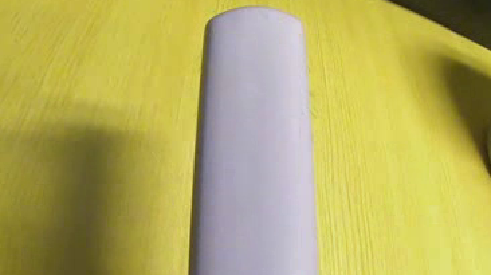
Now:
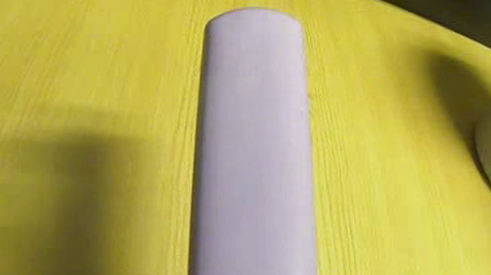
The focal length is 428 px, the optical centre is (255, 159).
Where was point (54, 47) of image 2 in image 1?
[77, 39]
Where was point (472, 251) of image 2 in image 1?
[481, 254]
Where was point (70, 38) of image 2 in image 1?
[93, 30]
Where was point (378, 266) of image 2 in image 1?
[392, 265]
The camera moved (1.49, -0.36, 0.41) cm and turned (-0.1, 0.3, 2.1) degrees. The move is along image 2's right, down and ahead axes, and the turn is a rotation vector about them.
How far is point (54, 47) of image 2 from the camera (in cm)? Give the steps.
In image 1: (77, 39)
Lens distortion: too large to triangulate
Depth ~ 35.1 cm
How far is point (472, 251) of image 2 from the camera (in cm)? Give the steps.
In image 1: (481, 254)
Lens distortion: too large to triangulate
Depth ~ 39.2 cm
